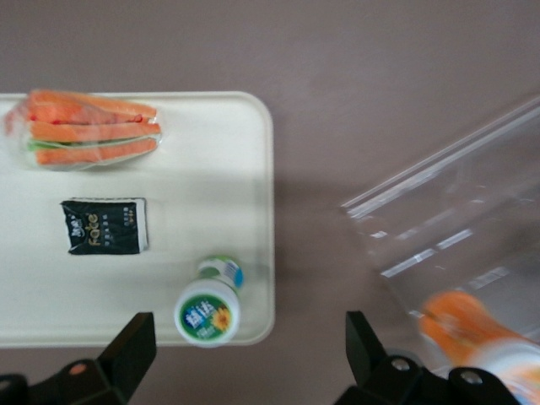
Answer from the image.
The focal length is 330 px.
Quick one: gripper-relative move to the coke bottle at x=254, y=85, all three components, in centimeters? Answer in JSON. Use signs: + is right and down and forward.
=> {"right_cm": null, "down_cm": null, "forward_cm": null}
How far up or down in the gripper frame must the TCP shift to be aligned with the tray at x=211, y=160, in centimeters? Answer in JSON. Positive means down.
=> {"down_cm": -7.3}
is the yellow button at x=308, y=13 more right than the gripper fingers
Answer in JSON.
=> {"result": null}
